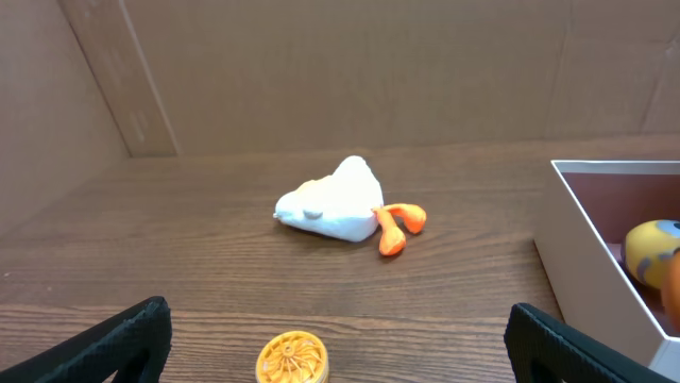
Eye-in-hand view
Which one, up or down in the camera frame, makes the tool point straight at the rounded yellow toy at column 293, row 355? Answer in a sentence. For the jaws to point directly at the rounded yellow toy at column 293, row 355, the camera frame direction is down.
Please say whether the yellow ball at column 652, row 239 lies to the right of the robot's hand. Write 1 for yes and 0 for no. 1
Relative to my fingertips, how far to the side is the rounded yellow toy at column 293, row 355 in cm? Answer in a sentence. The left/right displacement of the rounded yellow toy at column 293, row 355 relative to the tool tip is 3.3 cm to the left.
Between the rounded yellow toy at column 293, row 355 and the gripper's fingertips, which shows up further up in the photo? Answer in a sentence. In the photo, the gripper's fingertips appear further up.
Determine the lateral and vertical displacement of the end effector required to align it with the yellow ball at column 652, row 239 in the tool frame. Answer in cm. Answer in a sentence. To line the gripper up with the yellow ball at column 652, row 239 in its own frame, it should move 24.9 cm to the right and 8.1 cm down.
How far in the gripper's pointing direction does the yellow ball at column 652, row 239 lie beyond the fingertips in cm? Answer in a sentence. The axial distance from the jaws to the yellow ball at column 652, row 239 is 15.8 cm.
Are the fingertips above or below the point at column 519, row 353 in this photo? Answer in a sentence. The fingertips appear above the point at column 519, row 353 in the photo.
